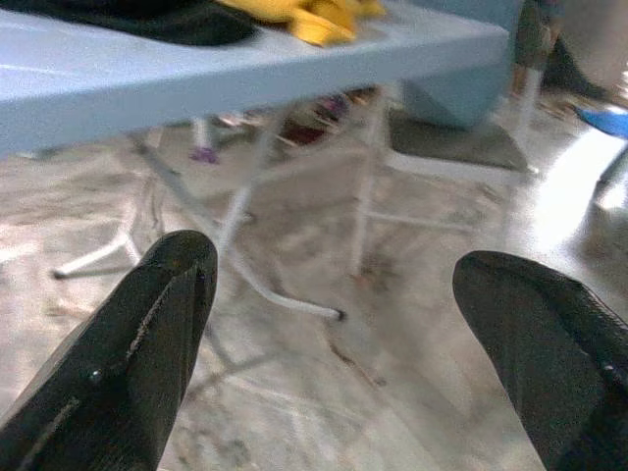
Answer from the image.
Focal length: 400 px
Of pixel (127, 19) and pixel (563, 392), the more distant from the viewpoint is pixel (127, 19).
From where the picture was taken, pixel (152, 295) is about 67 mm away.
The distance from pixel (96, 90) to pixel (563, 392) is 338 mm.
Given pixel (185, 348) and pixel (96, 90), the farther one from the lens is pixel (96, 90).
